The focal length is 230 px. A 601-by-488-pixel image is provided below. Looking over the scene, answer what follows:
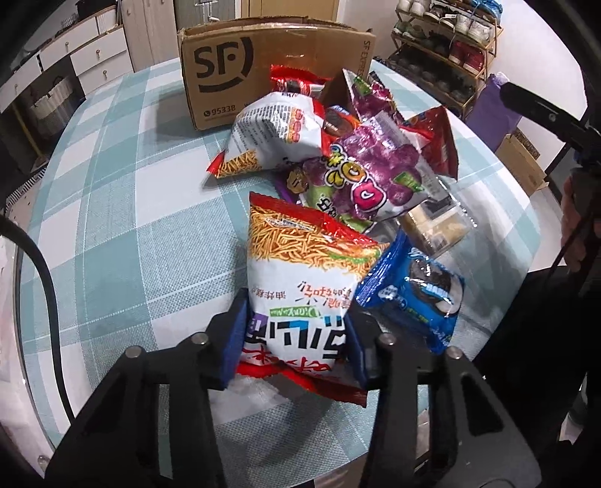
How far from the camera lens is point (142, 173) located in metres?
0.183

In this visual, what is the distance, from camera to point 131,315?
0.400 feet

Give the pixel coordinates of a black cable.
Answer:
(45, 270)

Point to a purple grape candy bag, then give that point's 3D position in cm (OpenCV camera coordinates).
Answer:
(372, 165), at (5.8, -5.3, 16.1)

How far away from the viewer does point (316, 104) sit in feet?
0.605

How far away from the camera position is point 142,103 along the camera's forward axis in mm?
258

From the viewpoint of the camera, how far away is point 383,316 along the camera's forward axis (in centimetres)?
13.5

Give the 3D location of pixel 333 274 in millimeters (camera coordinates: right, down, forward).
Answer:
(18, 16, 101)

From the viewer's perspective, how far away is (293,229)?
0.112 meters

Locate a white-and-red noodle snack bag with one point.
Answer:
[301, 278]

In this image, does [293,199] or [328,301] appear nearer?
[328,301]

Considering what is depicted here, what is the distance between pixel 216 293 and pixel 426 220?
0.520ft

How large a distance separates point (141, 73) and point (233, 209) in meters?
0.499

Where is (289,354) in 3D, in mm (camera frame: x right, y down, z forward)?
(-2, 50, 90)

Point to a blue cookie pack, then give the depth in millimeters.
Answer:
[417,297], 123 millimeters

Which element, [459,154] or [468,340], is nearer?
[468,340]

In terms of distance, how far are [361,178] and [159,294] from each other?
0.160 metres

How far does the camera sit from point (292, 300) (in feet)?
0.314

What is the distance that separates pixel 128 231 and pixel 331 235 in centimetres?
15.7

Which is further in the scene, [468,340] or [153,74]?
[153,74]

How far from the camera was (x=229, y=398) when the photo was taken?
0.106 m
